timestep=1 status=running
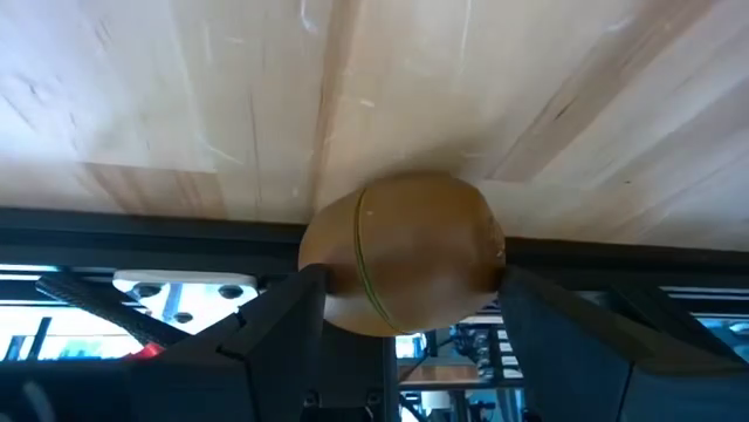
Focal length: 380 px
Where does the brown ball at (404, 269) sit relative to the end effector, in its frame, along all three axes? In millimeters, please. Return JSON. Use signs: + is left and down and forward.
{"left_mm": 3, "down_mm": -7, "forward_mm": -5}

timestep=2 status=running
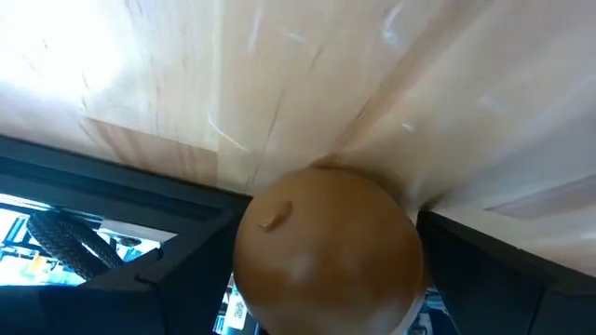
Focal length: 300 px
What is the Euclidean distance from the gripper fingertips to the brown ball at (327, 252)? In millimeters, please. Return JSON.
{"answer_mm": 36}

